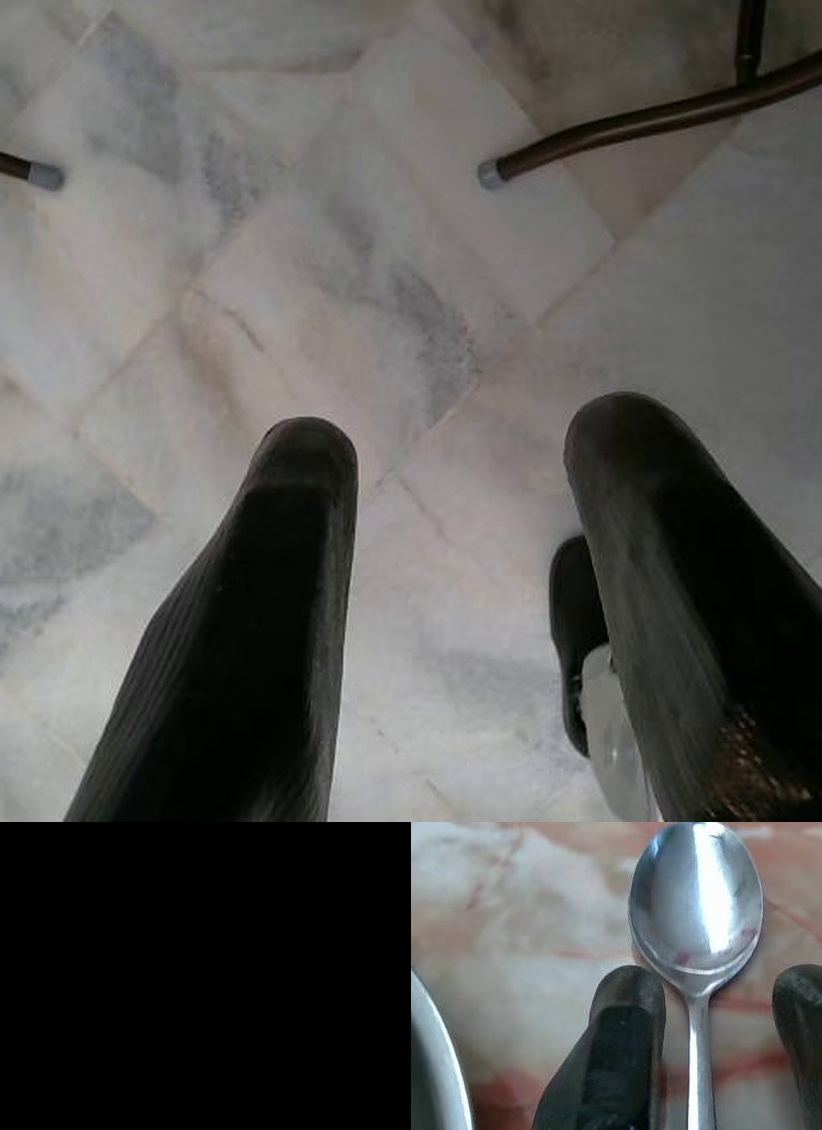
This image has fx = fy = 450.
Estimate the distance from the camera to the steel spoon @ (696, 894). (in centimeters) Tell me briefly.
Depth: 13.8 centimeters.
Could you work out the distance between the steel spoon @ (696, 894) and the spot at (551, 838)? (in centimeters) Tell me briefly.
Just about 6.7 centimeters.
From the camera's viewpoint, is the spot at (604, 1066) closer in than the spot at (489, 858)?
yes
Distance from camera: which is greater, the spot at (551, 838) or the spot at (744, 940)? Answer in a sentence.
That would be the spot at (551, 838).
Where along the depth axis is the spot at (807, 878), counting from the camera? (in centimeters) Tell me briefly.
Estimated at 14.4 centimeters.
Camera distance of the spot at (627, 1040)? (in centimeters) Answer in a sentence.
The depth is 7.0 centimeters.
